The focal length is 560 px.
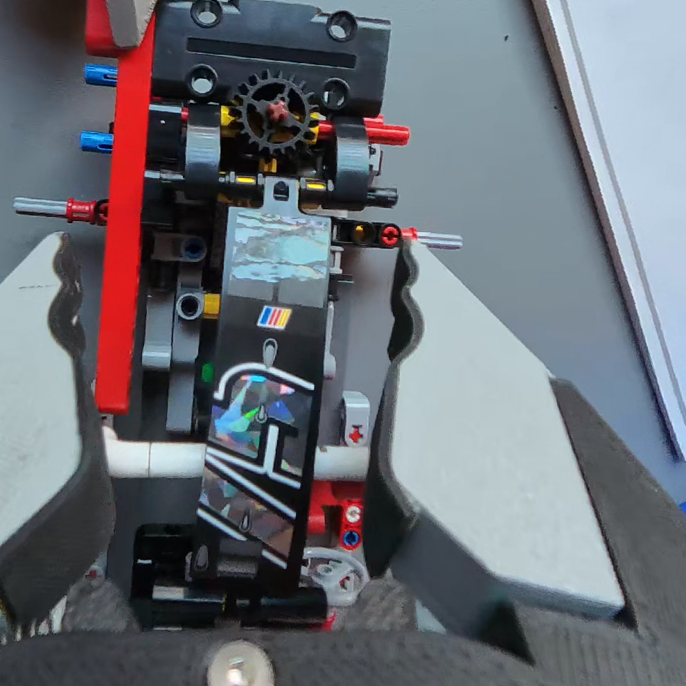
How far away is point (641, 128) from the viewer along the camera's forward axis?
0.21 metres

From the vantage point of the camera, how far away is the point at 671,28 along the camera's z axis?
0.20 metres

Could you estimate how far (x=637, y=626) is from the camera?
0.07 metres

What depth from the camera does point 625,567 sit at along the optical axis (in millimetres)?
73

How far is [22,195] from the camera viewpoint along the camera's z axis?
15.4 centimetres

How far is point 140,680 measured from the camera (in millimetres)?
50

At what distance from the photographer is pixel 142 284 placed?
0.514 feet

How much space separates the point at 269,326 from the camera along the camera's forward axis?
120 mm
